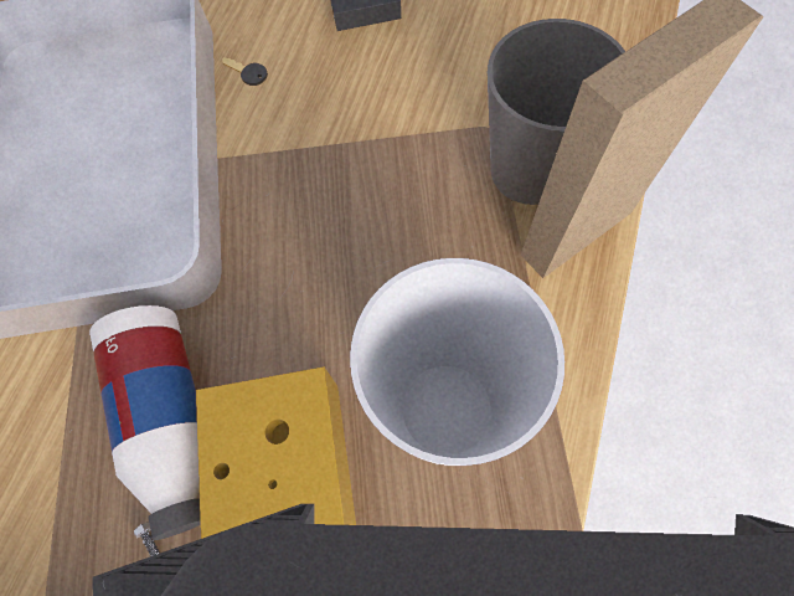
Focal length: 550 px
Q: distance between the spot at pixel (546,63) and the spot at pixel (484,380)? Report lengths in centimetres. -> 22.1 centimetres
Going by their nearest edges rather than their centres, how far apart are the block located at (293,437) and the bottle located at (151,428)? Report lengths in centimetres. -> 0.4 centimetres
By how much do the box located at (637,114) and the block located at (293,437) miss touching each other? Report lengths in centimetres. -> 16.4 centimetres
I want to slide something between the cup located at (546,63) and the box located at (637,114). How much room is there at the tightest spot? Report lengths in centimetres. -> 0.7 centimetres
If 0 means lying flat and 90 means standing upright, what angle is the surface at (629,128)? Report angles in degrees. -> 90 deg
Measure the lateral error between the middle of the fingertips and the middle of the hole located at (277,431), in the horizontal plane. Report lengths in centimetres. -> 11.9 centimetres
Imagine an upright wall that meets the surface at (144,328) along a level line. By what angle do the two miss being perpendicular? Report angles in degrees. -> 33 deg
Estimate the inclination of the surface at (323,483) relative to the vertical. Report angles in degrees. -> 90 deg
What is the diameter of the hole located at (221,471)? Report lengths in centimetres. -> 0.9 centimetres
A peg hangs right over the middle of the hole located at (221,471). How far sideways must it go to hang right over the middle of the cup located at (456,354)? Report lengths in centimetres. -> 13.6 centimetres
